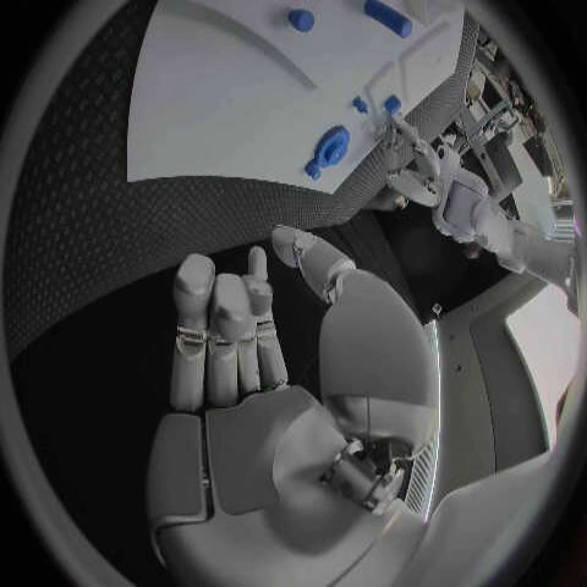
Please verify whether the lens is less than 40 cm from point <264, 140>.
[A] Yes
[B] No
[A]
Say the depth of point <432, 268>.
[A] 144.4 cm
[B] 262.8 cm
[B]
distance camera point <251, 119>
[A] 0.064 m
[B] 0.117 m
[B]
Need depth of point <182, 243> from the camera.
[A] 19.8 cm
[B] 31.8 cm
[A]
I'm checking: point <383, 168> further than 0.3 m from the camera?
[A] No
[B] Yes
[B]
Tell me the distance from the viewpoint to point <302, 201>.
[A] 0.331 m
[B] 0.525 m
[A]
